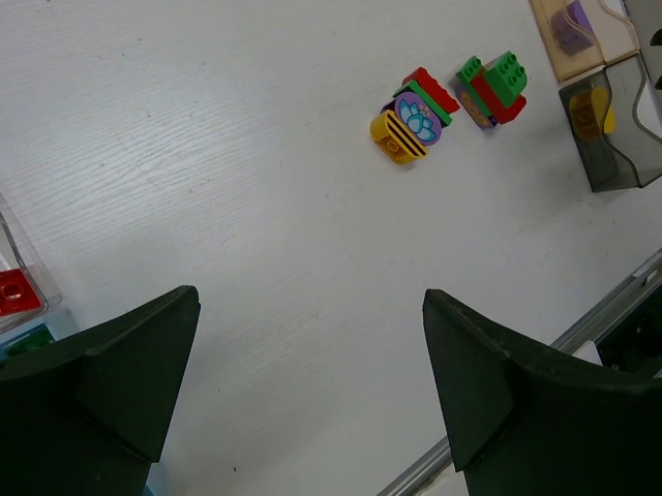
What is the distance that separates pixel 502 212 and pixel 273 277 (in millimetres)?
303

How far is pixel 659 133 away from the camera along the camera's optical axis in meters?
0.63

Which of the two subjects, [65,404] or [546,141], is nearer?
[65,404]

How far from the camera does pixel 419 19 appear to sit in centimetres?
46.7

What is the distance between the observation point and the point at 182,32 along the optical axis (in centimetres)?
36.6

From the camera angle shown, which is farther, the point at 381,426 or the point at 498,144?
the point at 498,144

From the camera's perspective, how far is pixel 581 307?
558 mm

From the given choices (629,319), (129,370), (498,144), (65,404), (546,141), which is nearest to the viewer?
(65,404)

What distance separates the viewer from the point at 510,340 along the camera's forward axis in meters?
0.10

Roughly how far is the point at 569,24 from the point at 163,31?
1.635 ft

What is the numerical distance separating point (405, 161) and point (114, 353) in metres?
0.40

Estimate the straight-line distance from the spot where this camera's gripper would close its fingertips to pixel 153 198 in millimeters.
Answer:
257

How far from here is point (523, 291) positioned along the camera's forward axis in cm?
51.7

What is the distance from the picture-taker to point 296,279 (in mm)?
401

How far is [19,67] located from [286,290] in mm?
286

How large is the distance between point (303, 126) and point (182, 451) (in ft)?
1.06

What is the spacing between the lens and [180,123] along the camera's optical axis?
1.192 feet

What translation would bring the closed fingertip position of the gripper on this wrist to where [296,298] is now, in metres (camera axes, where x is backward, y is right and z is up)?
(-0.251, -0.021, -0.029)

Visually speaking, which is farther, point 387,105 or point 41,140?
point 387,105

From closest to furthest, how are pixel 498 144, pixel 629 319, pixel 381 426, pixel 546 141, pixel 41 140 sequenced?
pixel 41 140
pixel 381 426
pixel 498 144
pixel 546 141
pixel 629 319

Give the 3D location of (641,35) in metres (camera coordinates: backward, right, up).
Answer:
(-0.688, 0.544, 0.370)

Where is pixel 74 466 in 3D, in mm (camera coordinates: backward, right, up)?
(-79, -49, -42)

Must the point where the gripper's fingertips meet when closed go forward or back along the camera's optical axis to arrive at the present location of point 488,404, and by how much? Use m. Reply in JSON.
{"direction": "back", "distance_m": 0.059}

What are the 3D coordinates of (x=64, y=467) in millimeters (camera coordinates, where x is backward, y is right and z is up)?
(-76, -49, -41)

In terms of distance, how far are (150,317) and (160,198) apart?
269 mm

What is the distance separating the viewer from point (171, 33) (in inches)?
14.27

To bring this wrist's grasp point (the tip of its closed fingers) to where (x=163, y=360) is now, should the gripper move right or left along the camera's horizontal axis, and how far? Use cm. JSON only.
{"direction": "left", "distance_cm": 4.2}
